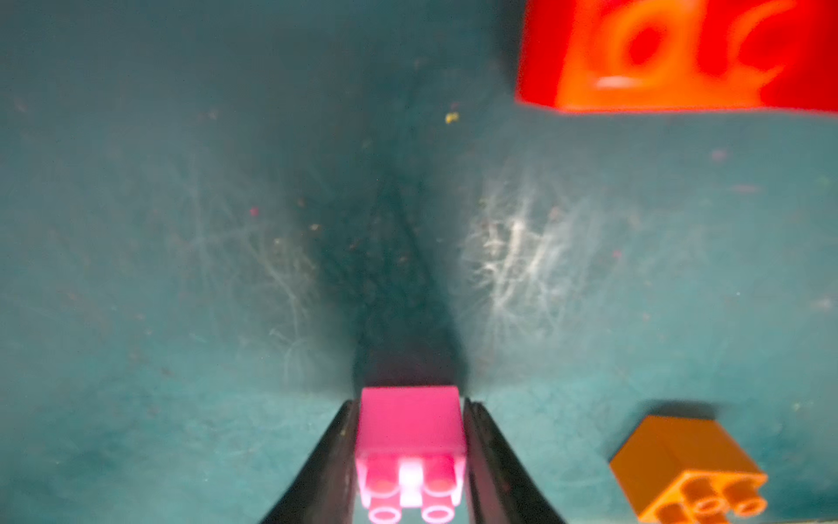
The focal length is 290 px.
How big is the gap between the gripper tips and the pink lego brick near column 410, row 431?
Approximately 0.011 meters.

